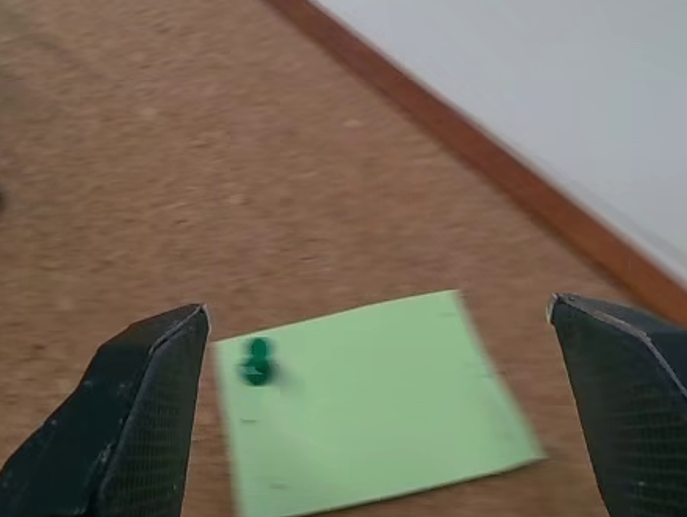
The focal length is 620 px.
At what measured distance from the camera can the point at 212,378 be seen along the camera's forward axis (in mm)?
156

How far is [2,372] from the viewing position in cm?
14.9

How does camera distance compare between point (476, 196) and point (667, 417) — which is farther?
point (476, 196)

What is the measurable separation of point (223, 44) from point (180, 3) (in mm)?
36

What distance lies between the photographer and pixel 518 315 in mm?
181

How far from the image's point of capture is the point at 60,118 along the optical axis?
21.1cm

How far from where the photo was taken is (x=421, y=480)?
0.146 m

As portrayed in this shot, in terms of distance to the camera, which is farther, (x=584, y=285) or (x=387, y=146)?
(x=387, y=146)

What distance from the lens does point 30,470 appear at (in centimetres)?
6.1

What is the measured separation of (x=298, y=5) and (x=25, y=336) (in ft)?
0.617

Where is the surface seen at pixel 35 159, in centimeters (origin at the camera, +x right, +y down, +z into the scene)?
(-10.1, -3.2, 19.6)

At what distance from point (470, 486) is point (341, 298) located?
0.198 feet

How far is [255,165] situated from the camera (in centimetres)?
20.7

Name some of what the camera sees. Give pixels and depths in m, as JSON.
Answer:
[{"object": "green pushpin", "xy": [255, 361], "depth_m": 0.154}, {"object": "green note", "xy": [370, 403], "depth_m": 0.157}]

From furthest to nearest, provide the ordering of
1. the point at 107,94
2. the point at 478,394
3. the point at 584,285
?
the point at 107,94
the point at 584,285
the point at 478,394

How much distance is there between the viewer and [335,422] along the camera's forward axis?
152 mm

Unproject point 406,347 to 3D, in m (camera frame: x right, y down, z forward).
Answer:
(0.017, 0.024, 0.169)

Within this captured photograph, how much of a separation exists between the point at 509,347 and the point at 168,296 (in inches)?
3.78
